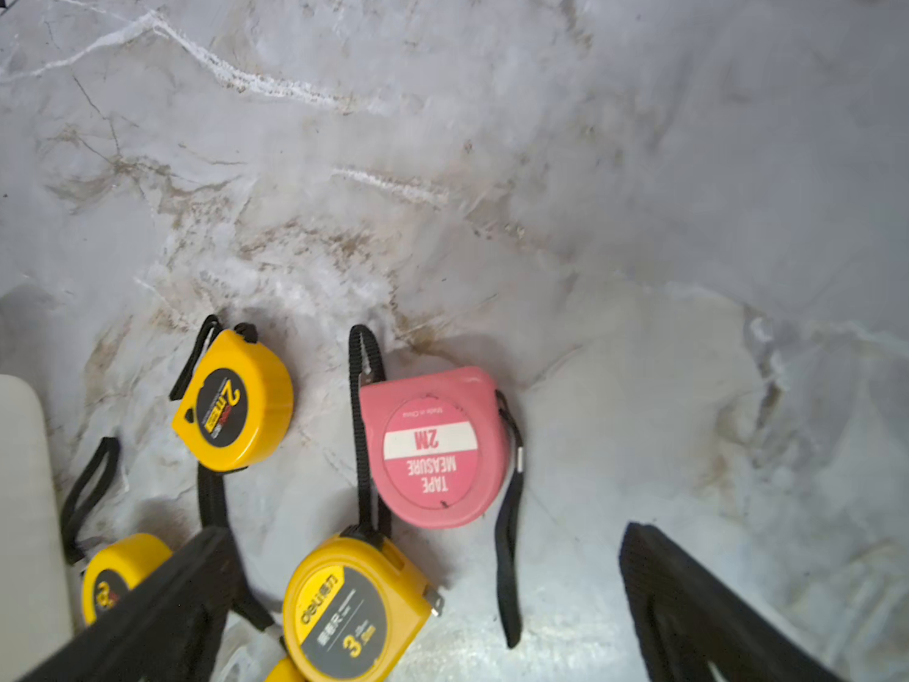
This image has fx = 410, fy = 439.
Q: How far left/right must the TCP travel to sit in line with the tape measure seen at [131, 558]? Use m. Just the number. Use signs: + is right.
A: -0.157
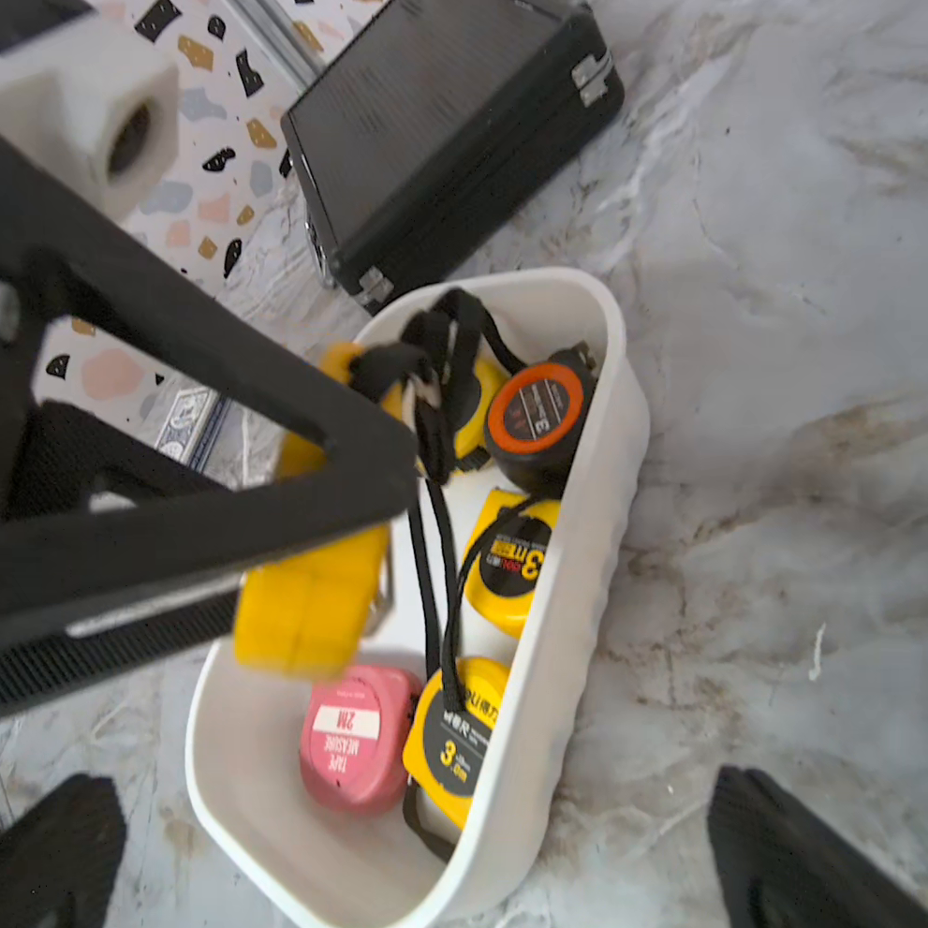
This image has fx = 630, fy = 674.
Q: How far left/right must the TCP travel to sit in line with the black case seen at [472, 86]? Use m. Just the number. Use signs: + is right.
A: +0.029
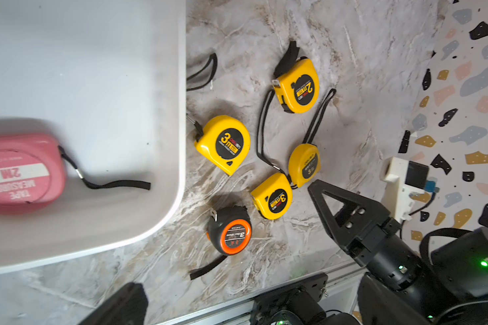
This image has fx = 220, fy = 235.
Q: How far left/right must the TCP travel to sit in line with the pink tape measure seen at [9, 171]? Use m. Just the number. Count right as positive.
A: -0.179
